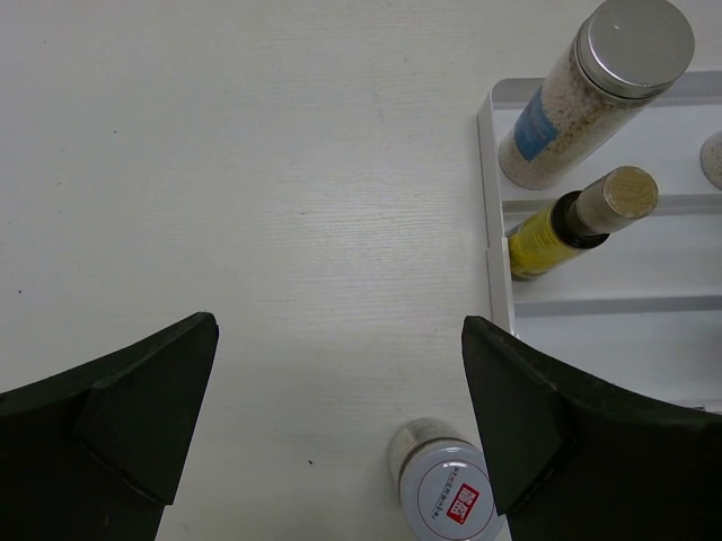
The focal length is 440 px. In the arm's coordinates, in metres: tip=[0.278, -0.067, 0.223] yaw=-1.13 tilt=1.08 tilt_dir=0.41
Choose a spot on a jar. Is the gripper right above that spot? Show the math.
Jar: at (627, 53)
Spot straight below the gripper: (336, 346)
Offset right in the image: about 0.154 m
Offset up in the image: about 0.148 m
Image right, in the arm's axes = (cos(yaw), sin(yaw)) = (cos(-1.13), sin(-1.13)) = (0.427, -0.904)
Image up, in the arm's axes = (-sin(yaw), cos(yaw)) = (0.904, 0.427)
Move = offset right * image right + offset up * image up = 0.154 * (0.427, -0.904) + 0.148 * (0.904, 0.427) = (0.200, -0.076) m
New position = tip + move = (0.278, -0.067) + (0.200, -0.076) = (0.478, -0.143) m
Length of the move = sqrt(0.200^2 + (-0.076)^2) = 0.214 m
Lined up (within 0.02 m)? 0.214 >= 0.02, so no
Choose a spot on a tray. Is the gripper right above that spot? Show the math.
Tray: at (630, 312)
Spot straight below the gripper: (336, 346)
Offset right in the image: about 0.239 m
Offset up in the image: about 0.026 m
Image right, in the arm's axes = (cos(yaw), sin(yaw)) = (cos(-1.13), sin(-1.13)) = (0.427, -0.904)
Image up, in the arm's axes = (-sin(yaw), cos(yaw)) = (0.904, 0.427)
Move = offset right * image right + offset up * image up = 0.239 * (0.427, -0.904) + 0.026 * (0.904, 0.427) = (0.126, -0.205) m
New position = tip + move = (0.278, -0.067) + (0.126, -0.205) = (0.404, -0.272) m
Length of the move = sqrt(0.126^2 + (-0.205)^2) = 0.241 m
Lined up (within 0.02 m)? 0.241 >= 0.02, so no
